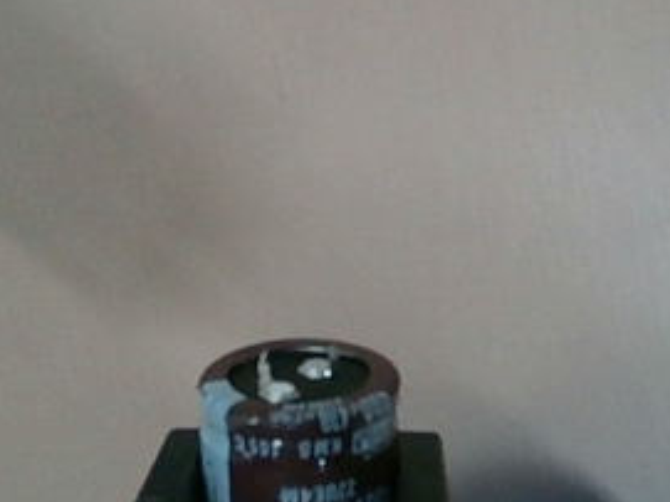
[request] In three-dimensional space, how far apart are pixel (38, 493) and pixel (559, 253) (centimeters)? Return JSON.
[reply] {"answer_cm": 14.5}
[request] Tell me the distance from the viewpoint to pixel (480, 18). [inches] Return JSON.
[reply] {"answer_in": 8.6}
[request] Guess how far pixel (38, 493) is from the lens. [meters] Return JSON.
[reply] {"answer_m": 0.251}
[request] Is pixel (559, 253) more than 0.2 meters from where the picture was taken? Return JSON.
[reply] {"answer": true}
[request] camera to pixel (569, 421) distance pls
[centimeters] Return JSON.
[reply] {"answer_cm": 24.9}
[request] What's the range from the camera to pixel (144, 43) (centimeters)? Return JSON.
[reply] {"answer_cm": 21.9}
